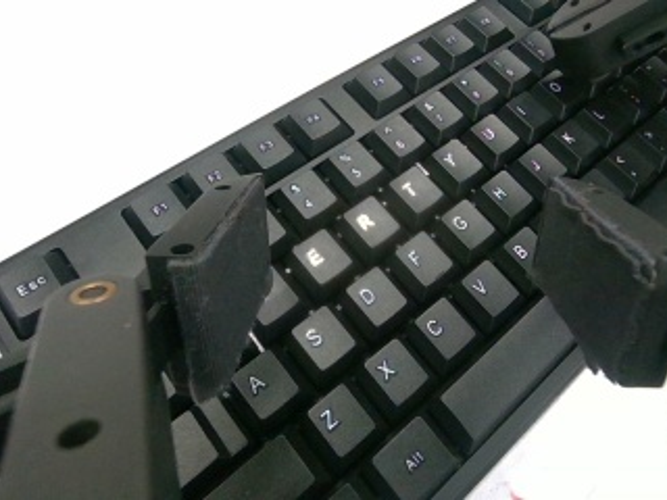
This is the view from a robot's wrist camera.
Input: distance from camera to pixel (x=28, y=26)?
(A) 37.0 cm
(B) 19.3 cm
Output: (B) 19.3 cm
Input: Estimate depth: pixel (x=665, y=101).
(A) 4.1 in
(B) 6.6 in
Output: (B) 6.6 in
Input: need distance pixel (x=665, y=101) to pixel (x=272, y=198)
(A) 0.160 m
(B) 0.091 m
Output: (A) 0.160 m
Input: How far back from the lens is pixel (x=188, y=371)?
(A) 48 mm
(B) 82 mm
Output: (B) 82 mm
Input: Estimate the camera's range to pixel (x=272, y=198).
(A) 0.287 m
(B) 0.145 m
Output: (B) 0.145 m
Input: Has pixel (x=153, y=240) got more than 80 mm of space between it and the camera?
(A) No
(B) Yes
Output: (B) Yes
